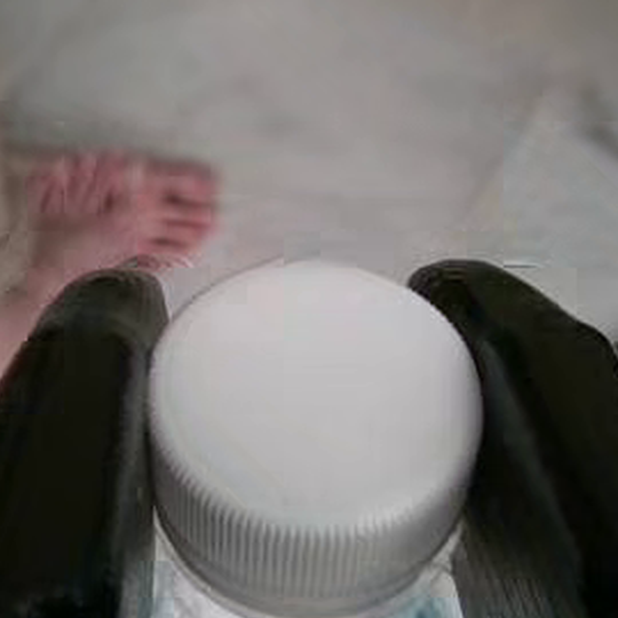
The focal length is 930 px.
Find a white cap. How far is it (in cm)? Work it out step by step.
Pixel: (314, 397)
Opposite edges: (315, 262), (315, 616)
Size in pixels = 616 - 262 = 354 px
Actual size ≈ 3.2 cm
Depth = focal length * actual size / size in pixels = 930 * 3.2 / 354 = 8.4 cm
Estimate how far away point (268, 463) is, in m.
0.074
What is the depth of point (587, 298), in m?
0.643
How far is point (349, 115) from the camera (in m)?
0.694
